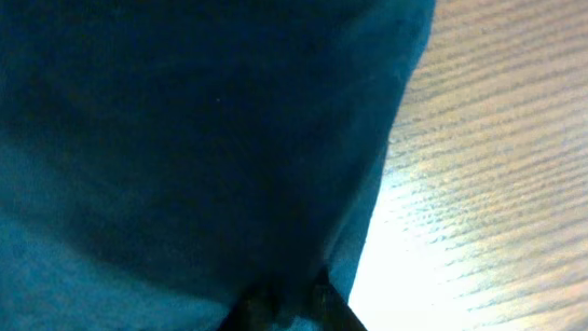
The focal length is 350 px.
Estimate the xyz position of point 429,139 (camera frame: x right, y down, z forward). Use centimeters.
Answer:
(4.4, -0.8, 11.3)

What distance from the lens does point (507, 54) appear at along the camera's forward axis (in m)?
0.109

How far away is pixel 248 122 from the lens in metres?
0.103

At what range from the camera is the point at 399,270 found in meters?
0.125

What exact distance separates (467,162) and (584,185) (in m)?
0.048

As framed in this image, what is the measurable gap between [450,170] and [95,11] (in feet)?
0.375

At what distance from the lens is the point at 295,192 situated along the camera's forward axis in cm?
10.8

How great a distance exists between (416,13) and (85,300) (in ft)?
0.442

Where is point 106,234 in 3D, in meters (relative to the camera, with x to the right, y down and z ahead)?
(-0.058, 0.021, 0.106)

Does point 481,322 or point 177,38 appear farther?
point 481,322

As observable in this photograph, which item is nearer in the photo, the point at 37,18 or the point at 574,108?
the point at 37,18

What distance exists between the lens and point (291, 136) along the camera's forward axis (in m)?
0.104

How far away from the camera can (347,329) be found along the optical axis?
0.068 metres

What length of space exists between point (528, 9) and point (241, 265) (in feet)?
0.390

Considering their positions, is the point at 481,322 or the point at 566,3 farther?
the point at 481,322

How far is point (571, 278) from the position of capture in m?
0.137

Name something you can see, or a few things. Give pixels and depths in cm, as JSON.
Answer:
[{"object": "navy shorts", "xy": [161, 145], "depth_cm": 10.3}]

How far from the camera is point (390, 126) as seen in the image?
0.109m
